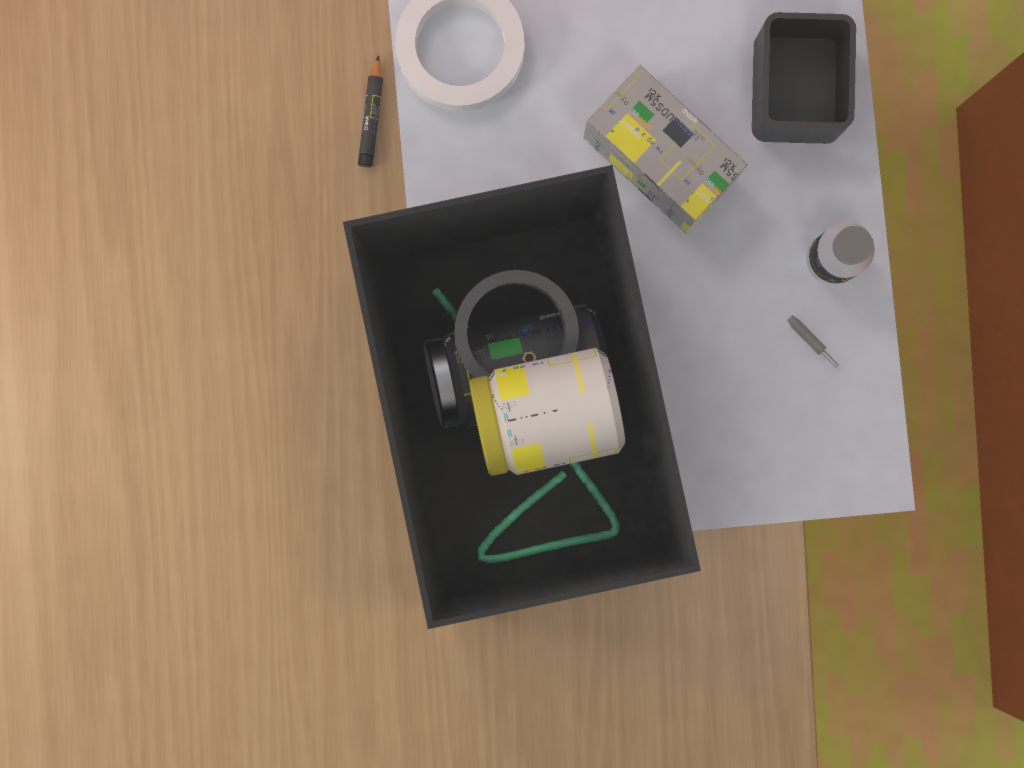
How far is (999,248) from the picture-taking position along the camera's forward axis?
2.054m

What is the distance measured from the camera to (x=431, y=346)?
135.0cm

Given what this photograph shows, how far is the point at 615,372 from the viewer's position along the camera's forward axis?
1.460 meters

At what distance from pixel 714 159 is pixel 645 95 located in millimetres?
77

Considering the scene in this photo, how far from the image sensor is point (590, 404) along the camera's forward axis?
4.056ft

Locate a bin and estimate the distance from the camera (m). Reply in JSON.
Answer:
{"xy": [804, 77], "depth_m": 1.473}

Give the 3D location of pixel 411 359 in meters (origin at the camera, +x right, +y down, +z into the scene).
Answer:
(-0.085, -0.021, 1.461)

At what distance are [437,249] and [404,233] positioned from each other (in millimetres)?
128

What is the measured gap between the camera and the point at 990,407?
6.972 feet

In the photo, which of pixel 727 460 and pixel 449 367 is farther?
pixel 727 460

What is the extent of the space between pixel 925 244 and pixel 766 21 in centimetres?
86.7

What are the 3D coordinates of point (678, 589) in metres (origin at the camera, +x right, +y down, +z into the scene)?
(0.140, 0.173, 1.453)

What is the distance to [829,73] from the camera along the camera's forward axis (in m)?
1.473

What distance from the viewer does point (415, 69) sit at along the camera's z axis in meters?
1.453

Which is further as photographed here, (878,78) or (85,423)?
(878,78)

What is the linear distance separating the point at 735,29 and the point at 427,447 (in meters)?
0.445

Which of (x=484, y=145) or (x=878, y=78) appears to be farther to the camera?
(x=878, y=78)

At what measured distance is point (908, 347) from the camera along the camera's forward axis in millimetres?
2203
